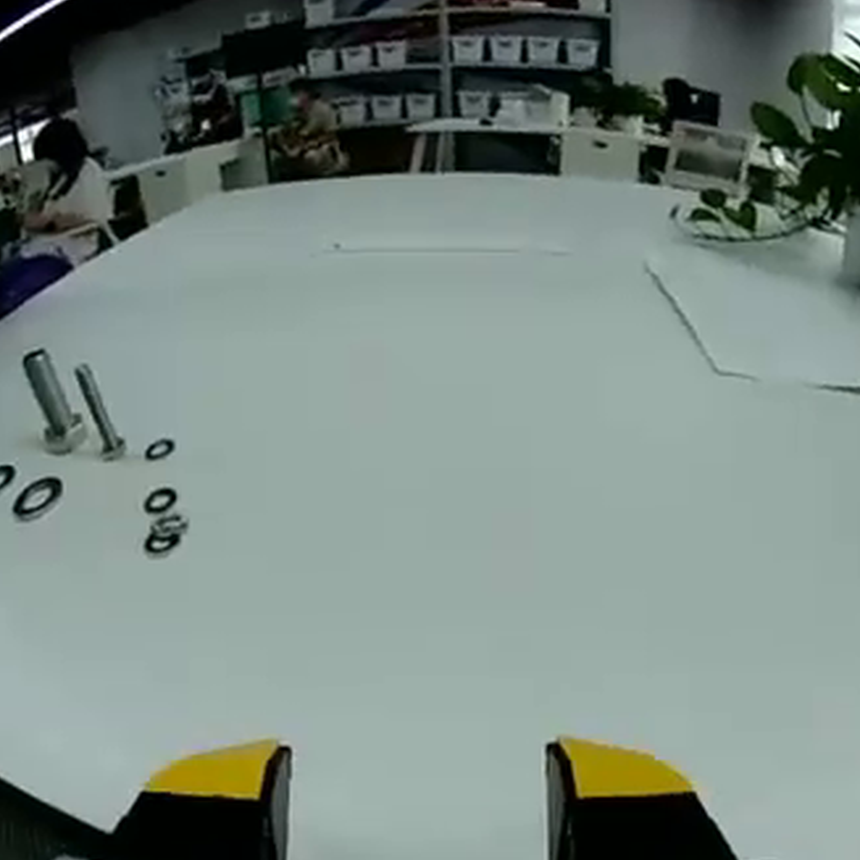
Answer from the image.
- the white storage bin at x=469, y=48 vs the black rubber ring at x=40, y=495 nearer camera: The black rubber ring
